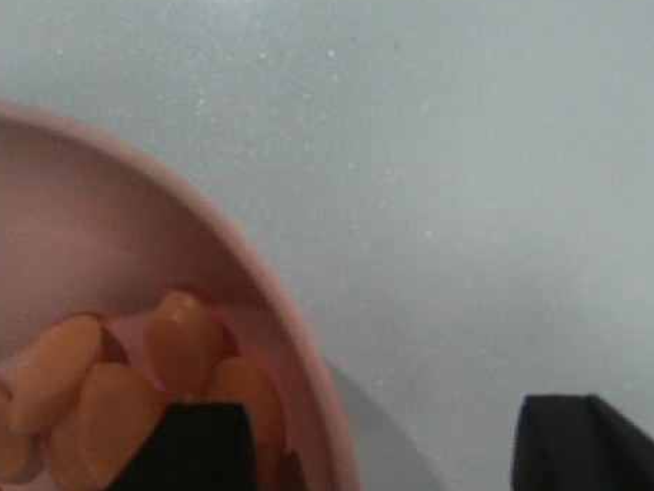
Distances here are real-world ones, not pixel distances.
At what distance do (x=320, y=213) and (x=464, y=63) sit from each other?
5.0 centimetres

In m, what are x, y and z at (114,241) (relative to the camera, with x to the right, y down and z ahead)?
(-0.043, -0.001, 0.148)

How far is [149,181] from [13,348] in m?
0.060

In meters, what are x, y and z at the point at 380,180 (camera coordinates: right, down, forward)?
(0.013, -0.016, 0.168)

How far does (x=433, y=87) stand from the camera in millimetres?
169

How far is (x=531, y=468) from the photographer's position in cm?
9.7

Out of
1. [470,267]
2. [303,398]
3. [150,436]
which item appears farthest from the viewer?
[470,267]

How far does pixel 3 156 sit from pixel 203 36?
0.065m

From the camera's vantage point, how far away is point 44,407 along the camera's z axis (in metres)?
0.154

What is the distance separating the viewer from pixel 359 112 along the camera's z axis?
0.561 feet

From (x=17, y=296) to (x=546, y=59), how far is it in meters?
0.132

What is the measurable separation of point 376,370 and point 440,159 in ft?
0.171

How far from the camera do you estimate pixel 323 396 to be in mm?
132

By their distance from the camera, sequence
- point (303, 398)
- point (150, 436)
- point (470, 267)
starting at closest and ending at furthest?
point (150, 436)
point (303, 398)
point (470, 267)

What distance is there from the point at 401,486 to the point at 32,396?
0.083 meters

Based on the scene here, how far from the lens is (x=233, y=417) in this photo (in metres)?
0.110

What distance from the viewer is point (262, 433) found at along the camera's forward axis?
0.144 metres

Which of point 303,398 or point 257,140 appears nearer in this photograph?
point 303,398

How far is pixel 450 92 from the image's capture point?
0.169m

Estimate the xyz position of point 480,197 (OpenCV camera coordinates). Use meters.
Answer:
(0.036, -0.011, 0.164)

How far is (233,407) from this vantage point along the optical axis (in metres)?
0.112

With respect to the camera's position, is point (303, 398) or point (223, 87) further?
point (223, 87)

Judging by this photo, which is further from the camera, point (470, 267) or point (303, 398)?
point (470, 267)
